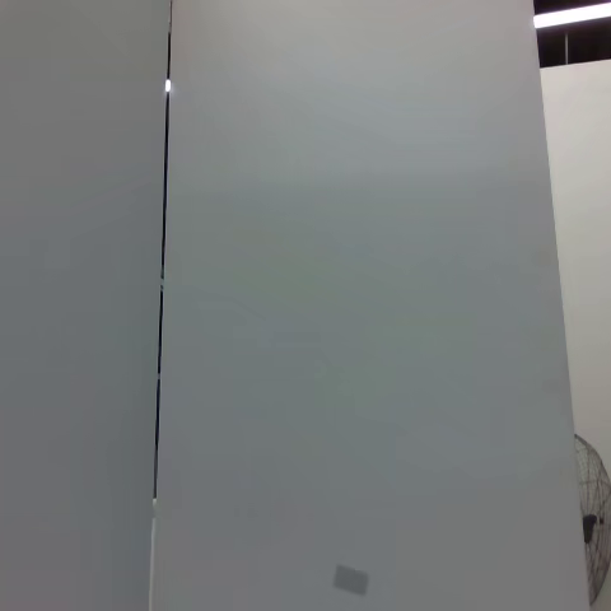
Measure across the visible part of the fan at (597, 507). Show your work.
Real size ≈ 38.8 cm
Edge pixels: (591, 445), (604, 578)
Size in the image = √((604 − 591)² + (578 − 445)²) = 134 px
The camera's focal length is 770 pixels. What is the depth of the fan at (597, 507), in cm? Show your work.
Distance from the camera = focal length × real size / size in the image = 770 × 38.8 / 134 = 223.0 cm
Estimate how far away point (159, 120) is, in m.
0.877
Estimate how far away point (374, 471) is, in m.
0.733
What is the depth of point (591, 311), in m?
2.493
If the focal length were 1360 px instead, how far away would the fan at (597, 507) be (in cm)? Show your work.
Distance from the camera = focal length × real size / size in the image = 1360 × 38.8 / 134 = 393.8 cm
